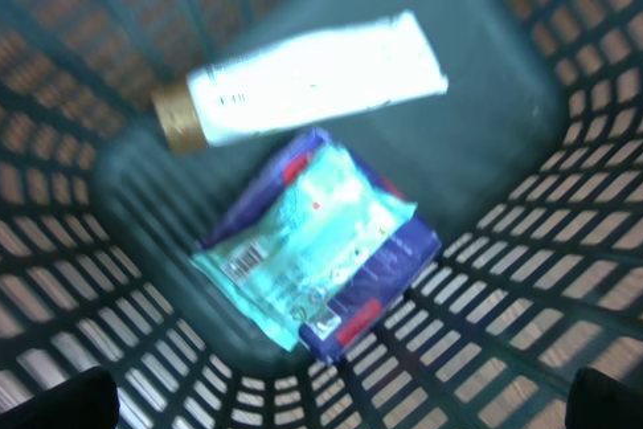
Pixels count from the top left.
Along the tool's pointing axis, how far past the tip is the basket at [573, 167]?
about 229 millimetres
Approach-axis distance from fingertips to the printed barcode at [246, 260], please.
about 167 millimetres
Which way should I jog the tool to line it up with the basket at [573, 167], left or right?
right
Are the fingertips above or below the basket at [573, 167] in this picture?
below
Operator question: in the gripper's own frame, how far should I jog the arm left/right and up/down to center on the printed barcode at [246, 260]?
55 millimetres left, 58 millimetres down
